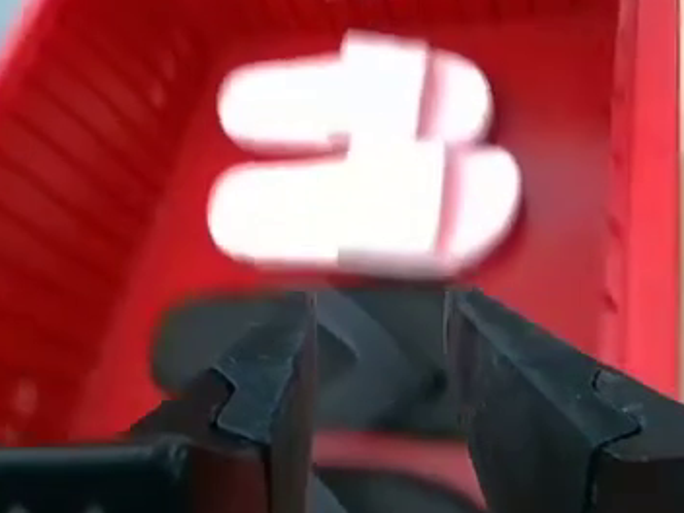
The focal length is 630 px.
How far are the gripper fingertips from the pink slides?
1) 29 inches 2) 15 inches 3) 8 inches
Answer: 2)
